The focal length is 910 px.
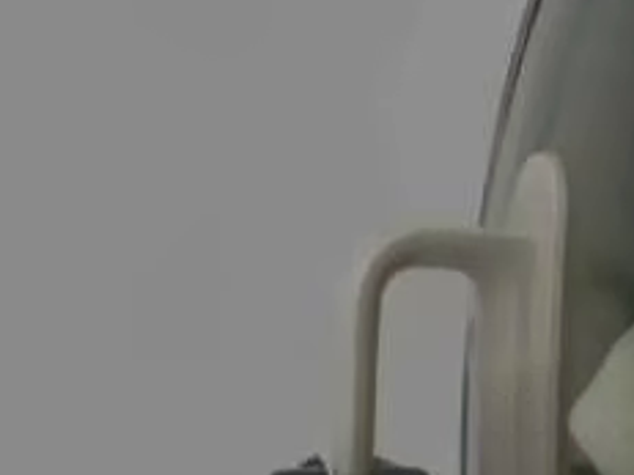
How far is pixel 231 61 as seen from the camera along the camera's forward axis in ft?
1.776

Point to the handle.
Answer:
(371, 363)

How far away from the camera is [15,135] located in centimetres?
52.7

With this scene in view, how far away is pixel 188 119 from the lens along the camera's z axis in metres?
0.535

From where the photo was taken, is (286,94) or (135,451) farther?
(286,94)

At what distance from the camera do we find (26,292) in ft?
1.685

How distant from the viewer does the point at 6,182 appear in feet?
1.715

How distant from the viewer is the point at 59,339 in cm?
51.1

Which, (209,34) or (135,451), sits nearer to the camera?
(135,451)

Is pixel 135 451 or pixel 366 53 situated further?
pixel 366 53

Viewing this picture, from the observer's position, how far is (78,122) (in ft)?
1.740

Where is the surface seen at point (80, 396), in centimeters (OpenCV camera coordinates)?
(-13.3, 9.0, 50.6)

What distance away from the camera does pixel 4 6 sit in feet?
1.756

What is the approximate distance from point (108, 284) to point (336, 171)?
14.7 cm

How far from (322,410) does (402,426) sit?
0.047 m

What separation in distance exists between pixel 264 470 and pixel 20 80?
0.267 m

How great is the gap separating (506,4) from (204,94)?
0.631 feet

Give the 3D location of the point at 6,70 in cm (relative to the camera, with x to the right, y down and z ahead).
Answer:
(-18.3, -9.8, 53.1)
